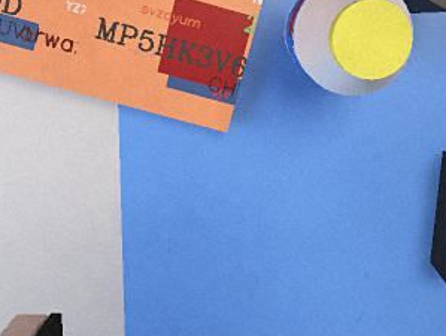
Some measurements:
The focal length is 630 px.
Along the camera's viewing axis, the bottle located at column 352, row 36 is 0.228 m out.
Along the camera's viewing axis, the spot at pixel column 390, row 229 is 0.387 m out.
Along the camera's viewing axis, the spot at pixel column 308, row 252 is 0.393 m out.
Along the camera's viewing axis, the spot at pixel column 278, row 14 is 0.360 m out.
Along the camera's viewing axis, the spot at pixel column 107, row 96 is 0.361 m out.
